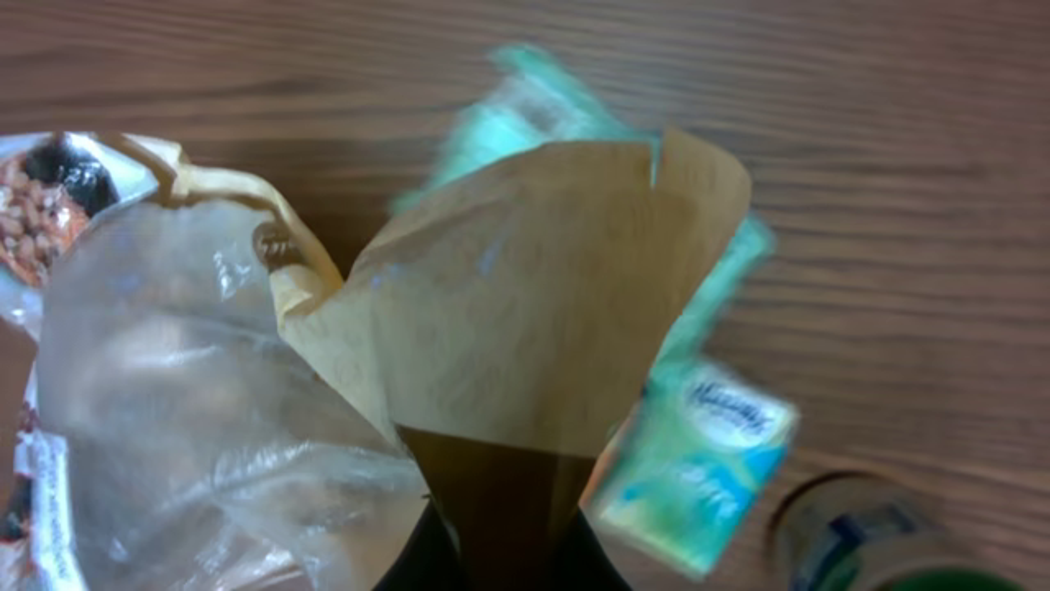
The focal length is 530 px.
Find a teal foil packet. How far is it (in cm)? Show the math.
Position in the image: (712, 429)
Endpoints: (643, 549), (737, 378)
Apparent size = √((737 − 643)² + (549 − 378)²) = 195 px
Actual size ≈ 7.6 cm
Distance = focal length × actual size / apparent size = 530 × 7.6 / 195 = 20.7 cm
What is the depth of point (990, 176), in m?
0.198
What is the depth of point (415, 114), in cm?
21.1
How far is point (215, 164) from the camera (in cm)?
22.1
